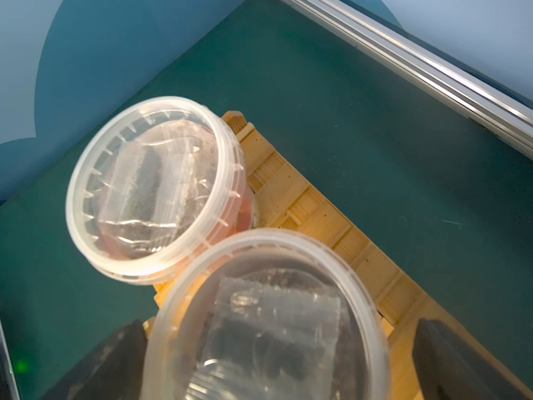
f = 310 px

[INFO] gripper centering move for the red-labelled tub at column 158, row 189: Left: 4.5 cm, up: 2.8 cm
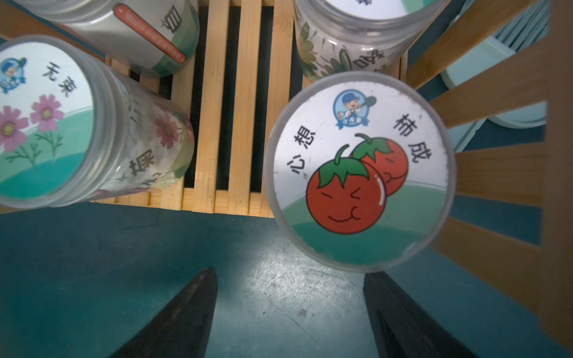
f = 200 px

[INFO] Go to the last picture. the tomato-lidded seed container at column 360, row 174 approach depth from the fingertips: 1.5 cm
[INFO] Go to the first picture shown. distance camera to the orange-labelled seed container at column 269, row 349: 8.6 cm
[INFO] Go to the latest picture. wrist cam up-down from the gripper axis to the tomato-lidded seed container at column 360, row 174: Up: 4.6 cm
